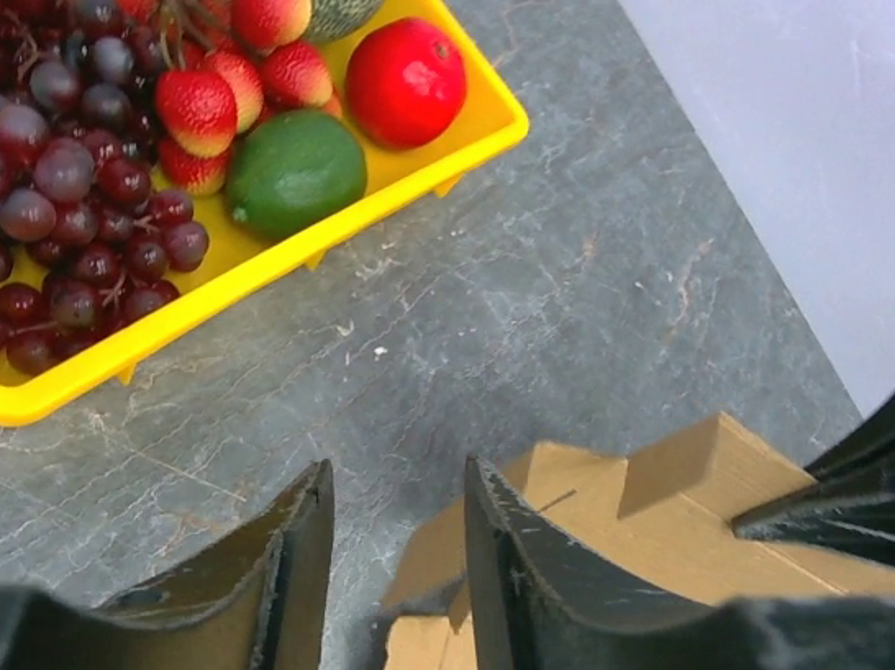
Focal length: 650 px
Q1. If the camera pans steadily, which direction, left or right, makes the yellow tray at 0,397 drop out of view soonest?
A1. right

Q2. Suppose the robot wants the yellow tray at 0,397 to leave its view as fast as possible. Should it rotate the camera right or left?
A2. right

